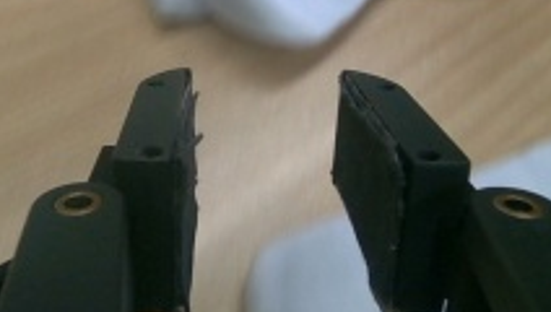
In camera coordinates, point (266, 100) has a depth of 180 millimetres.
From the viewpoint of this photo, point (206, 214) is 159 millimetres away.
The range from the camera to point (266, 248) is 159 millimetres.
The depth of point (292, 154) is 173 millimetres.
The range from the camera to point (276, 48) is 189 millimetres.
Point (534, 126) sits 195 millimetres from the camera.
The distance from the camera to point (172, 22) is 186 millimetres.
